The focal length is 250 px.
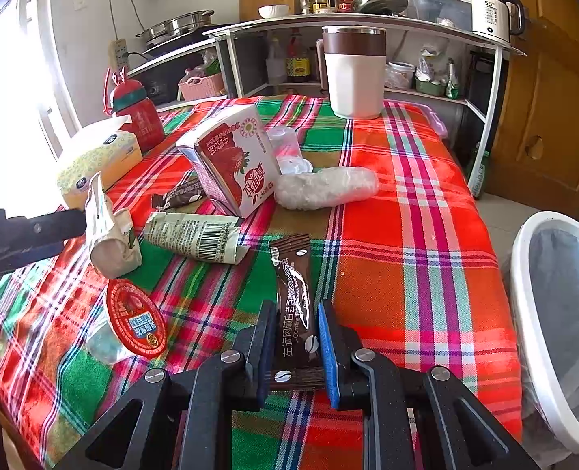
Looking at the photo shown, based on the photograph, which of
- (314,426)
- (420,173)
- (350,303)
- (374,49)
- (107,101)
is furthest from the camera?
(107,101)

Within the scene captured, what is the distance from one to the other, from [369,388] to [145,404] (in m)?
0.07

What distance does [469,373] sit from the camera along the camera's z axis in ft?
0.29

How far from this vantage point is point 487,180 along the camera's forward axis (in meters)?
0.89

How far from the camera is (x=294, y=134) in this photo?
19.1 centimetres

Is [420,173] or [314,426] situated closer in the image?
[314,426]

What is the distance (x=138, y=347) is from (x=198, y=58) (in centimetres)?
126.0

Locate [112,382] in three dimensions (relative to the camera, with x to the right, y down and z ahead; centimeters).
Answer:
(-10.7, 8.6, 10.1)

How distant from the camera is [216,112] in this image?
1.295ft

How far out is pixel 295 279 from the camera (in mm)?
132

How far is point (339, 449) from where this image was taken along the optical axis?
7.6 cm

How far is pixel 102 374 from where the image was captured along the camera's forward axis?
0.343ft

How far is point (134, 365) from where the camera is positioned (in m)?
0.11

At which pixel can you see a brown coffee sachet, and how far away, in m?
(293, 290), 0.127 m

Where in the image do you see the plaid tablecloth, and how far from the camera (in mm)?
[417,225], 161 mm

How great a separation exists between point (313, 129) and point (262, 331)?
25.8 cm

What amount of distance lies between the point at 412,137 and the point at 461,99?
39.98 inches

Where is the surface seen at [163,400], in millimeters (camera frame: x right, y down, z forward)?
(-37, 48, 54)

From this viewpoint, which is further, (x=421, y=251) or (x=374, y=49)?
(x=374, y=49)
